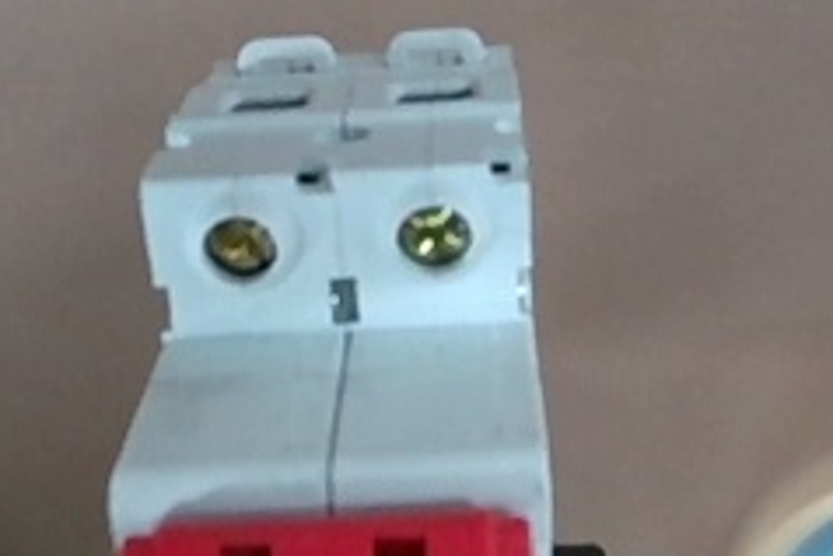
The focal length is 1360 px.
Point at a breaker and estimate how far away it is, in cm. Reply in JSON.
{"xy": [330, 491], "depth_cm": 11.0}
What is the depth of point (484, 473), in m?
0.109
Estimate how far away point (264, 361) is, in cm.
12.3
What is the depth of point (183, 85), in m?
0.241
